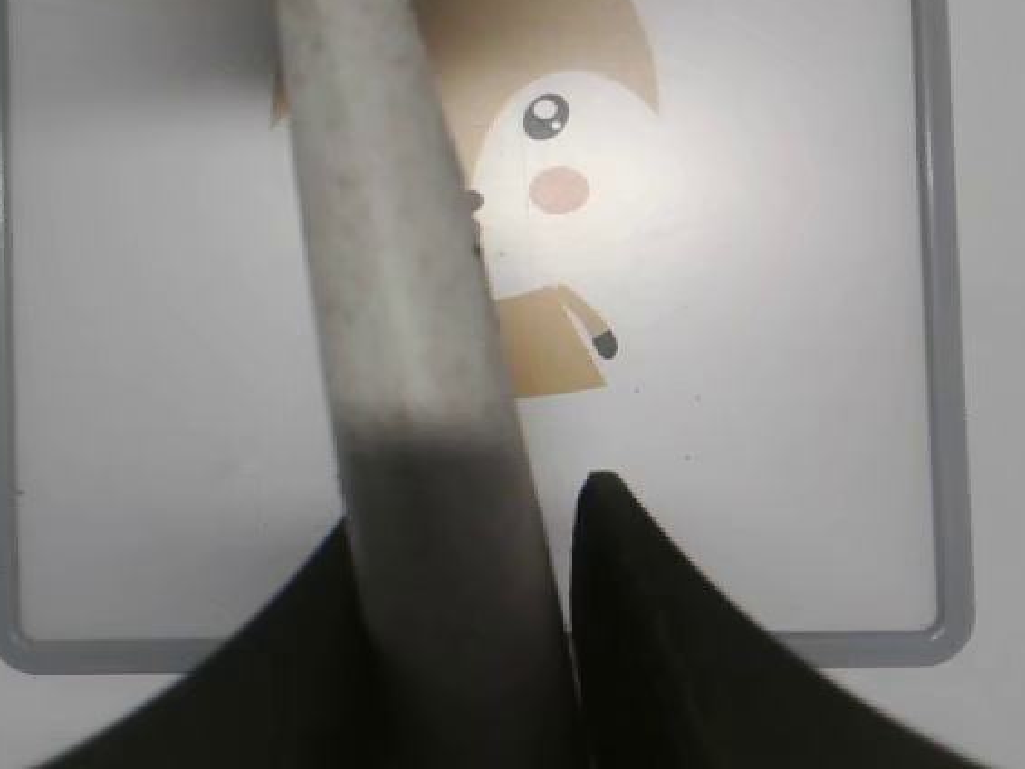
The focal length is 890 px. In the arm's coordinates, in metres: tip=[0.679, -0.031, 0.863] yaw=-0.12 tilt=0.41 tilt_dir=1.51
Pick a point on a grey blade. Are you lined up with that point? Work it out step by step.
Grey blade: pixel (408, 357)
Where the gripper would land: (494, 545)
Error right in the image ≈ -0.008 m
Error up in the image ≈ 0.026 m
Image right, in the arm's axes = (cos(yaw), sin(yaw)) = (cos(-0.12), sin(-0.12)) = (0.993, -0.120)
Image up, in the arm's axes = (-sin(yaw), cos(yaw)) = (0.120, 0.993)
Move = error right × image right + error up × image up = -0.008 × (0.993, -0.120) + 0.026 × (0.120, 0.993) = (-0.005, 0.027) m
Target = tip + move = (0.679, -0.031) + (-0.005, 0.027) = (0.674, -0.004) m
Length of the move = √((-0.005)² + 0.027²) = 0.027 m
Lined up (within 0.02 m)? 0.027 ≥ 0.02, so no
